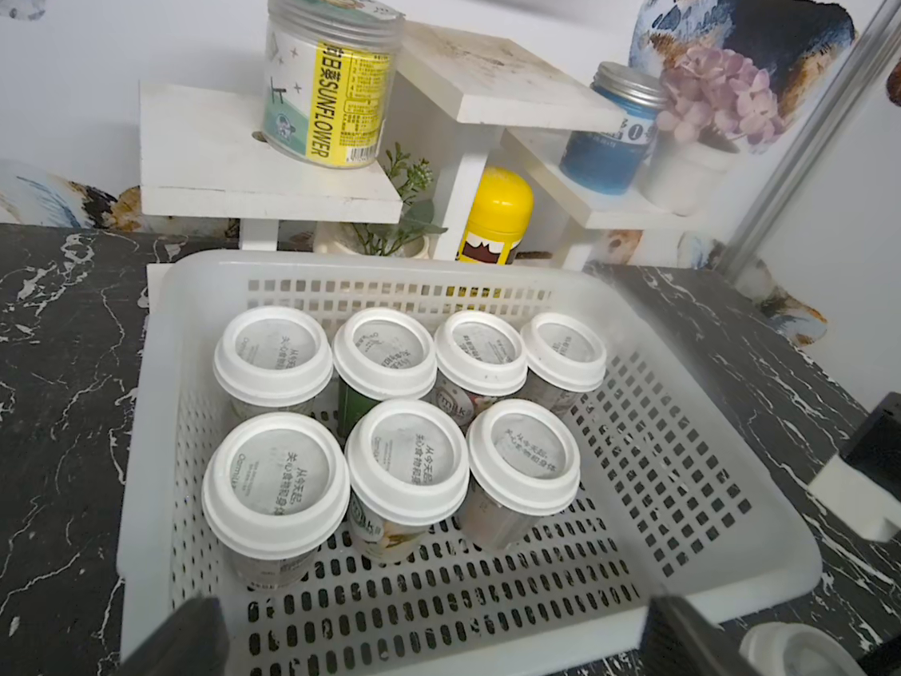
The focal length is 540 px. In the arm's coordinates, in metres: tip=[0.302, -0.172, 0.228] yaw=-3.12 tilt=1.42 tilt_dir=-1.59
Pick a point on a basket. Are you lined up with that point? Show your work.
Basket: at (767, 558)
Spot straight below the gripper: below the image
Offset right in the image ≈ 0.230 m
Offset up in the image ≈ 0.126 m
Image right, in the arm's axes = (cos(yaw), sin(yaw)) = (cos(-3.12), sin(-3.12)) = (-1.000, -0.022)
Image up, in the arm's axes = (-sin(yaw), cos(yaw)) = (0.022, -1.000)
Move = offset right · image right + offset up · image up = 0.230 · (-1.000, -0.022) + 0.126 · (0.022, -1.000) = (-0.227, -0.131) m
New position = tip + move = (0.302, -0.172) + (-0.227, -0.131) = (0.075, -0.303) m
Length of the move = √((-0.227)² + (-0.131)²) = 0.262 m
Lined up (within 0.02 m)? 0.262 ≥ 0.02, so no
